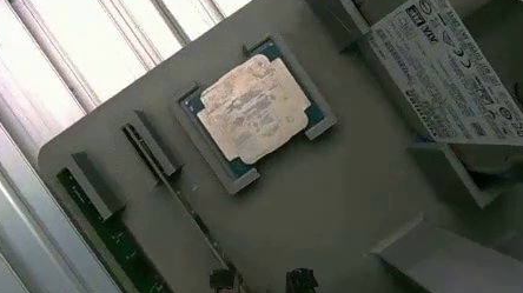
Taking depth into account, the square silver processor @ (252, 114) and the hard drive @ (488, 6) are 0.117 metres apart.
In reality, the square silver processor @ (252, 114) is 0.049 metres wide.
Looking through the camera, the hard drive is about 0.128 metres away.
